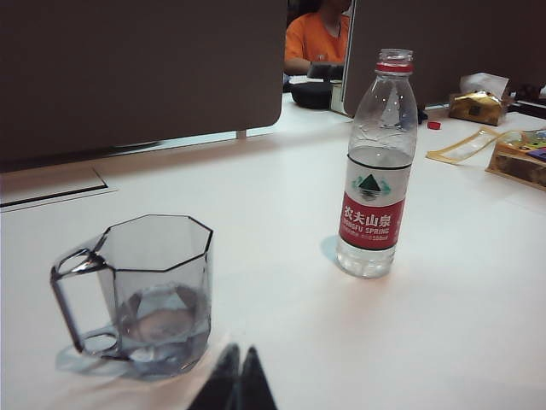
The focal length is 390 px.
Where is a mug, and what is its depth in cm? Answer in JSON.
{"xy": [148, 260], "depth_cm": 31.1}
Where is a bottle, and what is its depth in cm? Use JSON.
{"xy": [384, 134], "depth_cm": 35.4}
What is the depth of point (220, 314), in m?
0.36
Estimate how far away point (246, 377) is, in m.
0.29
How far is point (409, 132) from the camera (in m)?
0.36
